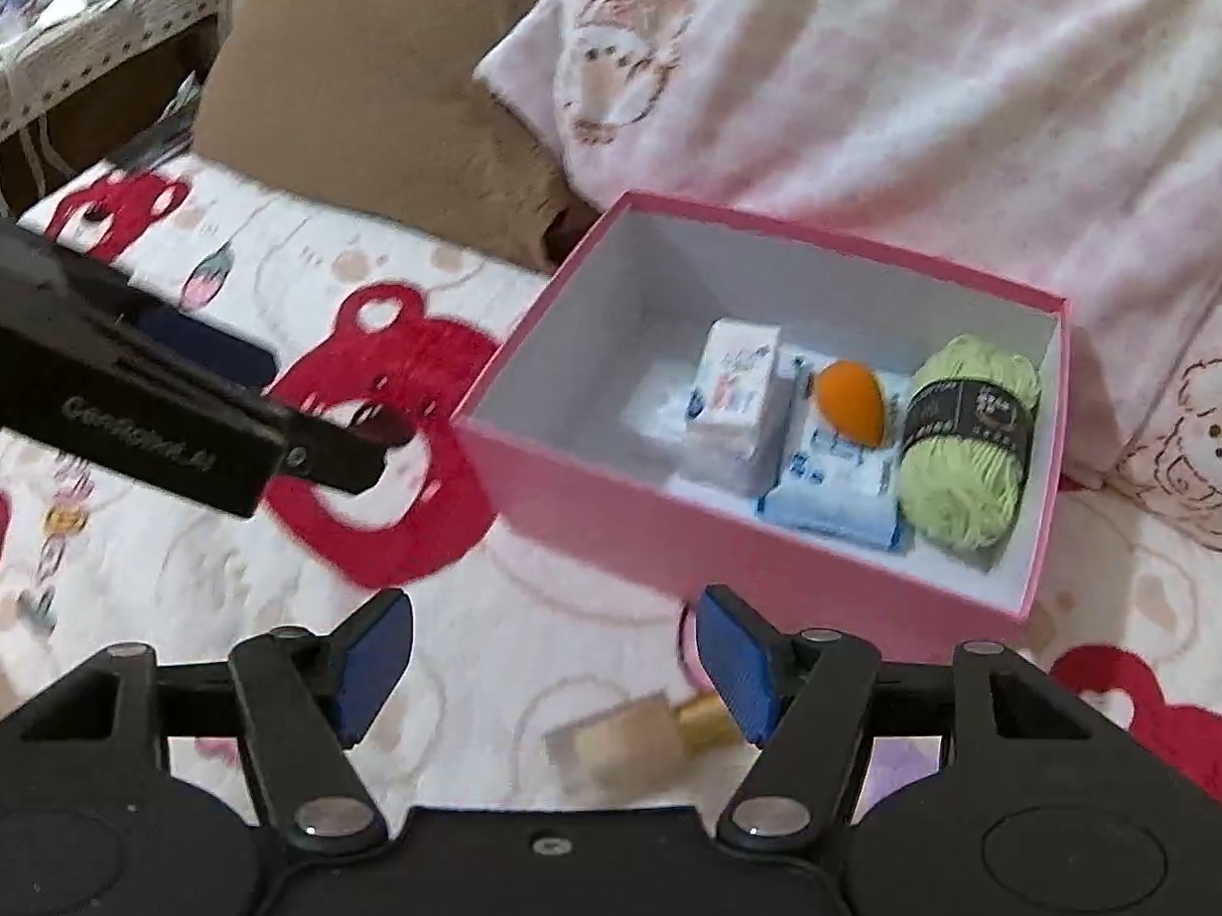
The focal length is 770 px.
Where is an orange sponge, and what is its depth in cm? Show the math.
Position in the image: (854, 405)
Opposite edges: (849, 360), (849, 441)
Span in pixels = 441 − 360 = 81 px
True span ≈ 4.4 cm
Distance = focal length × true span / span in pixels = 770 × 4.4 / 81 = 41.8 cm
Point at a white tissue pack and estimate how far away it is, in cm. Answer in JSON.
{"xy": [735, 385], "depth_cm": 40.2}
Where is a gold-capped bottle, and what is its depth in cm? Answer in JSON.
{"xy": [640, 742], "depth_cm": 33.2}
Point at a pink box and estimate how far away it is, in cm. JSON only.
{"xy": [660, 524], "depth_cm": 32.4}
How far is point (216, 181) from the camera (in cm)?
76.1
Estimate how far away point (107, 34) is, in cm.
106.4
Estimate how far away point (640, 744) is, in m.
0.33
